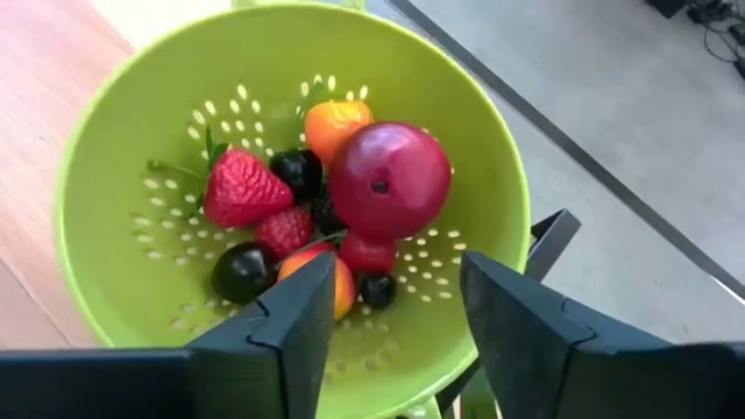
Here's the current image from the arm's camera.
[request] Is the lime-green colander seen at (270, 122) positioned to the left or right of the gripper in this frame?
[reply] left
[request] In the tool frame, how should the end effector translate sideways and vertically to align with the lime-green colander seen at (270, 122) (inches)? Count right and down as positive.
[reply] [-2.2, -1.3]
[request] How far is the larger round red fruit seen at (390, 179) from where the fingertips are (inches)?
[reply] 1.5
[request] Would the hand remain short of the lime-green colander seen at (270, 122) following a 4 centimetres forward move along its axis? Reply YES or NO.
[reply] YES
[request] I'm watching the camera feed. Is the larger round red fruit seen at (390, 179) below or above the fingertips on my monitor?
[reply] above
